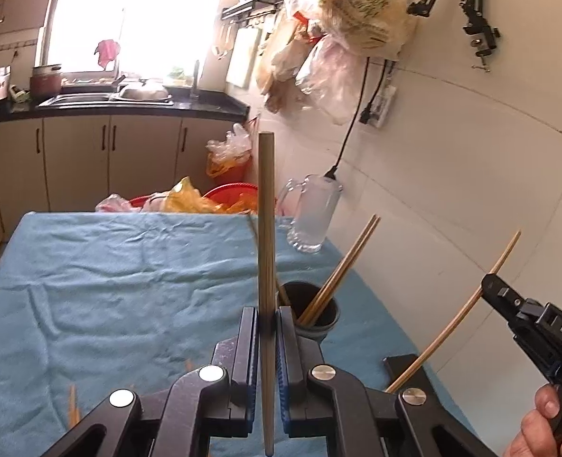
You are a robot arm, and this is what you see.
- pixel of the wooden chopstick: (266, 232)
- the point at (196, 400) → the point at (400, 404) length (inches): 2
- can see the blue cloth: Yes
